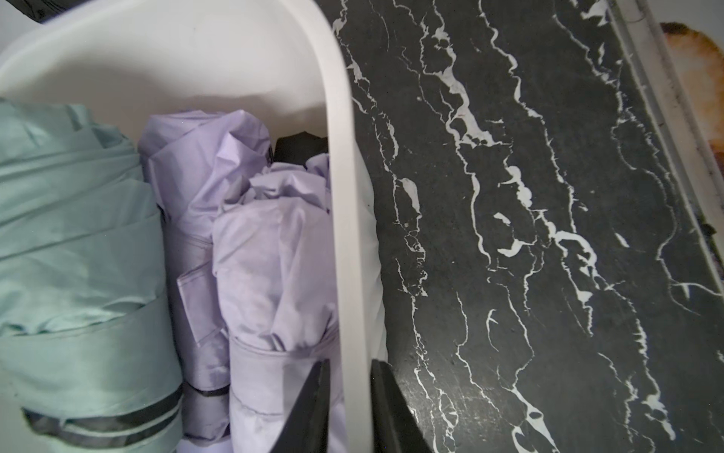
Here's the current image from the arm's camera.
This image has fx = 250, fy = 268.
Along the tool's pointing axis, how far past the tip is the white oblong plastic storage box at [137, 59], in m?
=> 0.050 meters along the approach axis.
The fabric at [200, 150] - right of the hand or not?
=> no
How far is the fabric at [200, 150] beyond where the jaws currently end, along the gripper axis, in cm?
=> That'd be 4.3 centimeters.
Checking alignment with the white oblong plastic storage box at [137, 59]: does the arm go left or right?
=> left
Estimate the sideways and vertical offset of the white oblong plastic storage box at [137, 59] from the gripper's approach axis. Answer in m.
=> Move the gripper 0.083 meters to the left and 0.099 meters up.
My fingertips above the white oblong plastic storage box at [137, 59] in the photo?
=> No.
